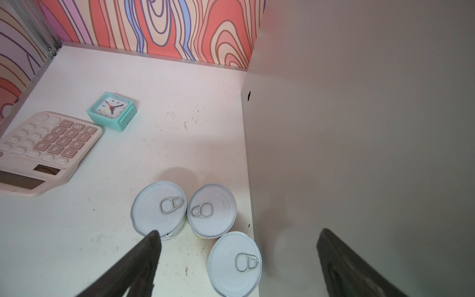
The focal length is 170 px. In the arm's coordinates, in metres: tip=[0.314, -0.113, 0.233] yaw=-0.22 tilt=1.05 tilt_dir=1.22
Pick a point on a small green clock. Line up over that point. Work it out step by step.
Small green clock: at (112, 110)
Going straight down, the gripper lands at: (209, 252)
Error right in the image ≈ -0.211 m
Error up in the image ≈ 0.227 m
Image right, in the arm's axes = (cos(yaw), sin(yaw)) = (cos(-0.22), sin(-0.22)) = (0.976, -0.218)
Image up, in the arm's axes = (-sin(yaw), cos(yaw)) = (0.218, 0.976)
Move = error right × image right + error up × image up = -0.211 × (0.976, -0.218) + 0.227 × (0.218, 0.976) = (-0.156, 0.268) m
Target = tip + move = (0.314, -0.113) + (-0.156, 0.268) = (0.158, 0.155) m
Distance to move = √((-0.156)² + 0.268²) = 0.310 m
Lined up before moving (within 0.02 m)? 0.310 ≥ 0.02, so no
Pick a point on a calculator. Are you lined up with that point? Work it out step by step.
Calculator: at (43, 150)
Going straight down, the gripper lands at: (209, 252)
Error right in the image ≈ -0.284 m
Error up in the image ≈ 0.137 m
Image right, in the arm's axes = (cos(yaw), sin(yaw)) = (cos(-0.22), sin(-0.22)) = (0.976, -0.218)
Image up, in the arm's axes = (-sin(yaw), cos(yaw)) = (0.218, 0.976)
Move = error right × image right + error up × image up = -0.284 × (0.976, -0.218) + 0.137 × (0.218, 0.976) = (-0.247, 0.196) m
Target = tip + move = (0.314, -0.113) + (-0.247, 0.196) = (0.067, 0.083) m
Distance to move = √((-0.247)² + 0.196²) = 0.315 m
Lined up (within 0.02 m)? 0.315 ≥ 0.02, so no
